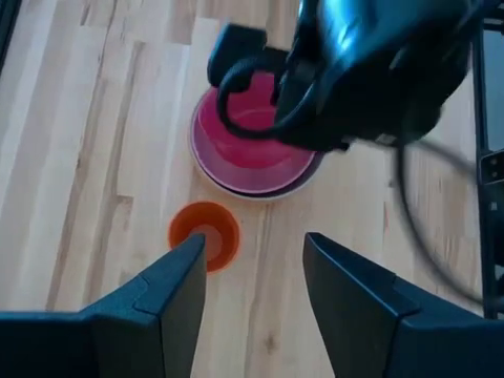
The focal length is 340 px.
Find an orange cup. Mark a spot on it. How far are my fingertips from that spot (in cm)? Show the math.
Where the fingertips would meet: pixel (250, 252), depth ≈ 11.0 cm
Orange cup: pixel (205, 218), depth ≈ 39.9 cm
Forward = object depth - fingertip depth = 39.9 - 11.0 = 28.9 cm
Right of the fingertips ≈ -2.6 cm
Down from the fingertips ≈ 1.1 cm
Distance = √(forward² + right² + down²) = √(28.9² + (-2.6)² + 1.1²) = 29.0 cm
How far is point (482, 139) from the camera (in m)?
0.515
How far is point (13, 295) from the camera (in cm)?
43.7
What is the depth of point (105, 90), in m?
0.504
